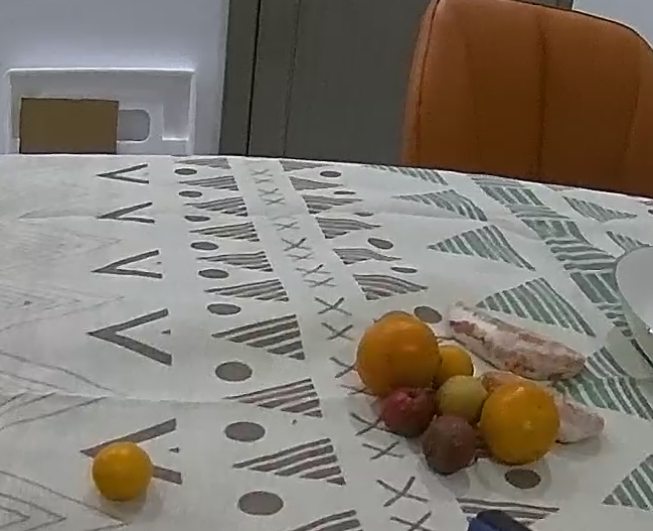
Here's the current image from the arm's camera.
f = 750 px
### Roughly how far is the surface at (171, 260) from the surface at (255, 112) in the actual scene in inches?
The distance is about 56.3 in.

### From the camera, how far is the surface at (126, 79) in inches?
Looks like 68.0 in.

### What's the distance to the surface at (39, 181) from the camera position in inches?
Around 22.4 in.

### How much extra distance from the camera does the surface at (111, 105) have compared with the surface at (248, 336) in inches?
52.4 in farther.

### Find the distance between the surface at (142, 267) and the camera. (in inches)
Maybe 18.0 in.

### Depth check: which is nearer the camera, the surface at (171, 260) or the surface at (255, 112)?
Looks like the surface at (171, 260).

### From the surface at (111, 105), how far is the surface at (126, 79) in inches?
Just about 2.9 in.

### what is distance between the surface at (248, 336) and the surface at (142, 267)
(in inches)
~3.9 in

